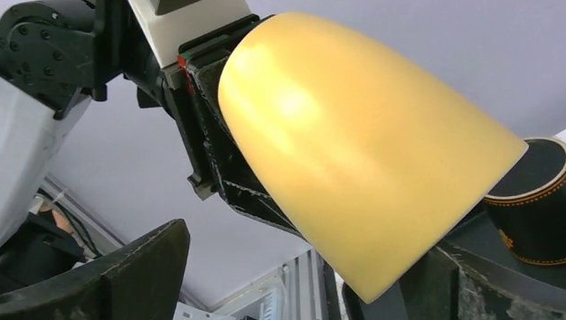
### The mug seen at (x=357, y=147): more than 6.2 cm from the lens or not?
Yes

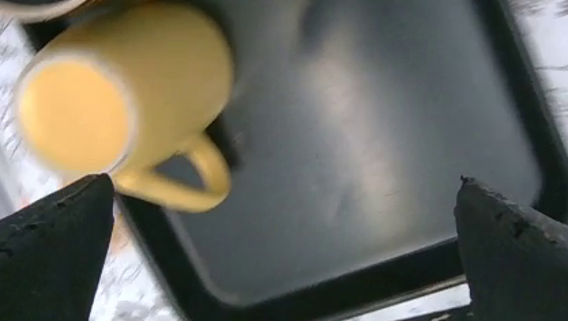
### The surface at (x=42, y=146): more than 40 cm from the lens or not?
No

